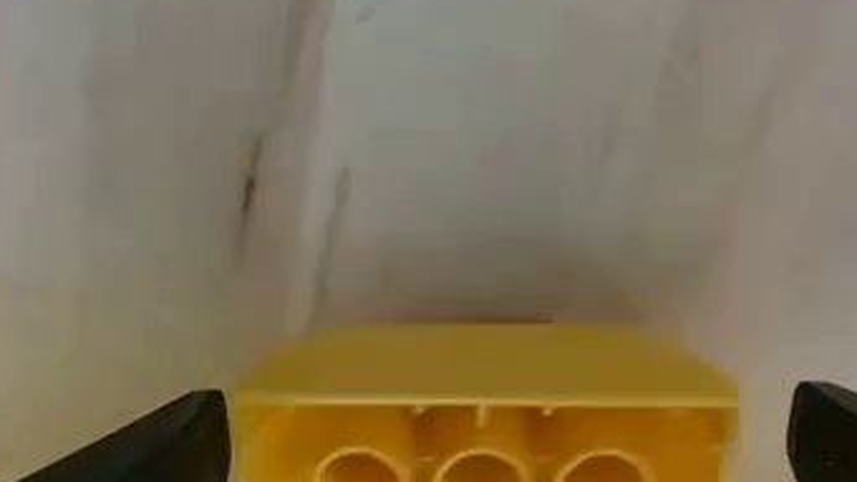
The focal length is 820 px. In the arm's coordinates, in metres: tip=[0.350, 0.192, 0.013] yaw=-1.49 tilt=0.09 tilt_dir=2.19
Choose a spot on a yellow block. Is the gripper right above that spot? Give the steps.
Yellow block: pixel (482, 458)
Going straight down, the gripper lands at: (532, 437)
Gap right in the image ≈ -0.006 m
Gap up in the image ≈ -0.003 m
Image right, in the arm's axes = (cos(yaw), sin(yaw)) = (cos(-1.49), sin(-1.49)) = (0.081, -0.997)
Image up, in the arm's axes = (-sin(yaw), cos(yaw)) = (0.997, 0.081)
Move = gap right × image right + gap up × image up = -0.006 × (0.081, -0.997) + (-0.003) × (0.997, 0.081) = (-0.003, 0.006) m
Target = tip + move = (0.350, 0.192) + (-0.003, 0.006) = (0.347, 0.198) m
Distance to move = √((-0.003)² + 0.006²) = 0.007 m
Lined up (within 0.02 m)? 0.007 < 0.02, so yes
